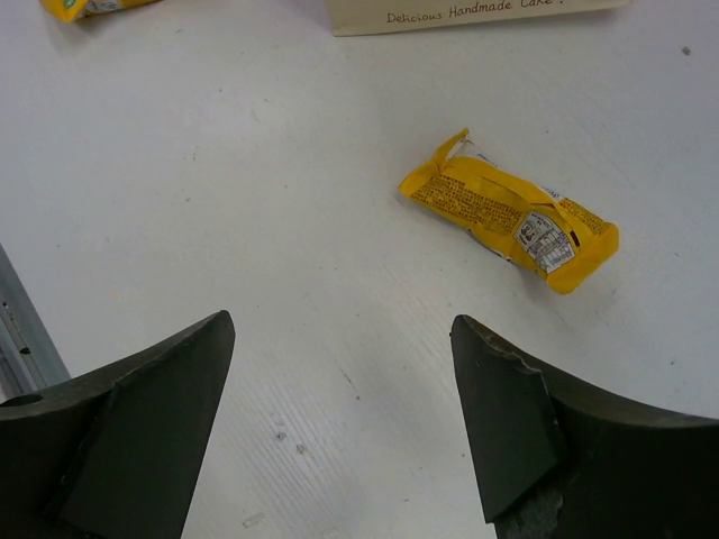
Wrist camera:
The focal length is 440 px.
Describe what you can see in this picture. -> A gripper's two dark fingers reach over a scuffed white surface with a yellow wrapped packet on it, part of another yellow packet at the top left, and the edge of a cardboard-coloured item with writing about handmade cake at the top.
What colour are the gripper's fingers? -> The gripper's fingers are black.
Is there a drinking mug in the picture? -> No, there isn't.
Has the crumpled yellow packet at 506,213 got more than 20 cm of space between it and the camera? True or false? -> True.
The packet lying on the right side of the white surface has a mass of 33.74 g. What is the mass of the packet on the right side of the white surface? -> Its mass is 33.74 g.
